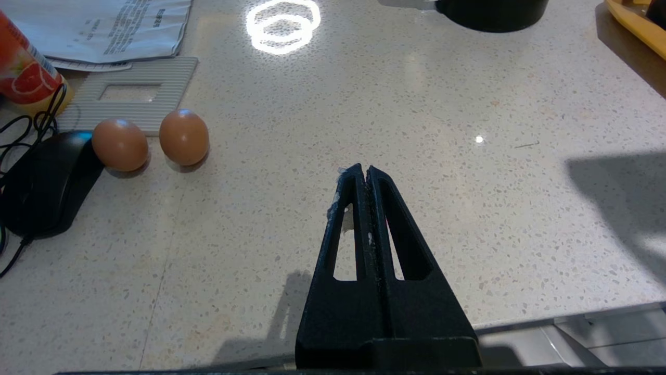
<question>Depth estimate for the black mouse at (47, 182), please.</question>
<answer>29.9 cm</answer>
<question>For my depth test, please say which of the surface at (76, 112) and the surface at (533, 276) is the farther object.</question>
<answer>the surface at (76, 112)</answer>
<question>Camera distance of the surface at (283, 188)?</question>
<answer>30.9 cm</answer>
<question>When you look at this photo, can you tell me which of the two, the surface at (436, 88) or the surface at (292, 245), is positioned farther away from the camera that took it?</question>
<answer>the surface at (436, 88)</answer>
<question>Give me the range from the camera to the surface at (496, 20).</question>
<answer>40.1 cm</answer>
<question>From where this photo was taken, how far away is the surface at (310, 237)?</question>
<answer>28.1 cm</answer>
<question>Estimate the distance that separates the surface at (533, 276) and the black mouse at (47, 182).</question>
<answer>41.9 cm</answer>
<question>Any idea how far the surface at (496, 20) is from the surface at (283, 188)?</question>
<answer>33.0 cm</answer>
